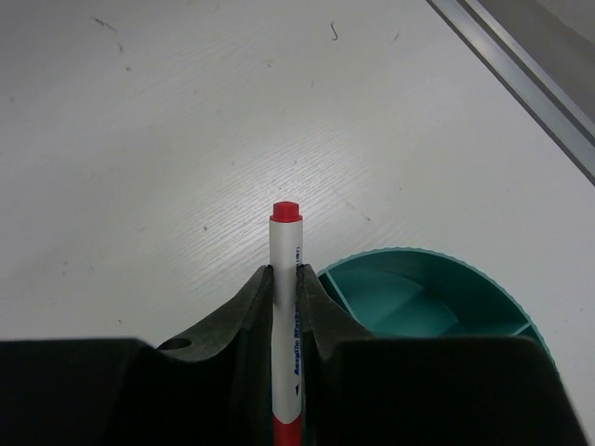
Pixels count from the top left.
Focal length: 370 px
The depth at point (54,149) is 28.4 cm.
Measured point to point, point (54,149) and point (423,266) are 28.4 cm apart.
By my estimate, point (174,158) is 28.8 cm from the camera.
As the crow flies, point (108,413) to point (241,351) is 4.2 cm.
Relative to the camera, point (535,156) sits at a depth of 31.1 cm.
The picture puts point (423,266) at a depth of 20.5 cm.
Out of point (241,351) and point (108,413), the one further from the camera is point (241,351).
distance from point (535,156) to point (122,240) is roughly 34.2 cm
